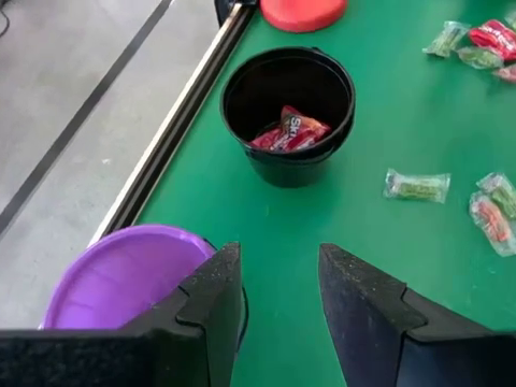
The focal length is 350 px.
If this photo were rotated a quarter turn counterclockwise, would the packet at column 419, row 187 end up above or below the black cup? above
Going left to right through the image, is the black cup the first of the packet at column 419, row 187 and the black cup you would count? yes
Viewed upside down, would the black cup look higher in the photo than the packet at column 419, row 187? no
